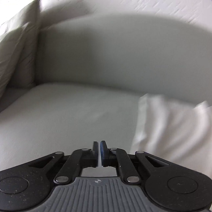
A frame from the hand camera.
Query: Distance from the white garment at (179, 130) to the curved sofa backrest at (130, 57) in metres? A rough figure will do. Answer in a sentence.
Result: As the crow flies, the curved sofa backrest at (130, 57) to the white garment at (179, 130) is 0.23 m.
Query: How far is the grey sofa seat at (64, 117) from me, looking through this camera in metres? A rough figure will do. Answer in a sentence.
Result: Seen from the camera, the grey sofa seat at (64, 117) lies at a depth of 0.24 m.
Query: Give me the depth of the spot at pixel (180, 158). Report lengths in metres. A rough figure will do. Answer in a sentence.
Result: Seen from the camera, the spot at pixel (180, 158) lies at a depth of 0.15 m.
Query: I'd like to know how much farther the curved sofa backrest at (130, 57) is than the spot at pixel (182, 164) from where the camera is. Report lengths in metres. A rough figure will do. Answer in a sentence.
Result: With the spot at pixel (182, 164) set to zero depth, the curved sofa backrest at (130, 57) sits at 0.19 m.
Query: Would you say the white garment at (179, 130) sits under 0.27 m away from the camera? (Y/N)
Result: Y
